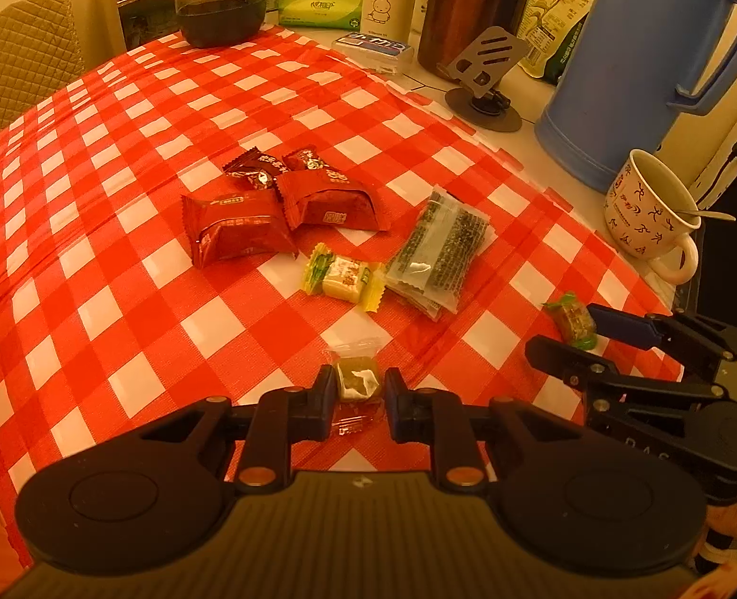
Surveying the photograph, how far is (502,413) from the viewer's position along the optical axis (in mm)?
87

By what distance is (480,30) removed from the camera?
29.4cm

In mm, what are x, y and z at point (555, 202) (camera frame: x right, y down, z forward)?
(161, -82, 265)

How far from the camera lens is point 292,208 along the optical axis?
0.660ft

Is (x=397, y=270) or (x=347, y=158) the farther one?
(x=347, y=158)

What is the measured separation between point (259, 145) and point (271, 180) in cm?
5.8

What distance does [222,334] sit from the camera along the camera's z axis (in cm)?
17.8

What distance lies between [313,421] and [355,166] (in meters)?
0.208

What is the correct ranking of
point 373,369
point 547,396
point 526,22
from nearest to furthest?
point 373,369 < point 547,396 < point 526,22

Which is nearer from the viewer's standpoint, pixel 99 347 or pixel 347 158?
pixel 99 347

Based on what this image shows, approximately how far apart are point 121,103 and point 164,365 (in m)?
0.324

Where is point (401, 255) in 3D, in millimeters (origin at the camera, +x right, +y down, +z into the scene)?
(18, -24, 195)

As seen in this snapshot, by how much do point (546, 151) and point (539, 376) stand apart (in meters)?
0.247

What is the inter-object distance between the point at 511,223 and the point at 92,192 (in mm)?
332

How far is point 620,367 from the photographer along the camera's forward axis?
196 mm

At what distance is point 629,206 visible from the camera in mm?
220

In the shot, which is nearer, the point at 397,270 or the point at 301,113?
the point at 397,270

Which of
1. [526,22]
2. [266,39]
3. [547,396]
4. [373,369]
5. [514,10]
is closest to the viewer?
[373,369]

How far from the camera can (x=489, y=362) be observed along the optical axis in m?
0.188

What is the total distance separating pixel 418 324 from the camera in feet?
0.639

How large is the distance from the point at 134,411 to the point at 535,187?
0.333 metres

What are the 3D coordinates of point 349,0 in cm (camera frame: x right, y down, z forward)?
(-2.5, -43.6, 37.9)

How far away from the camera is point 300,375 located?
17.3 cm
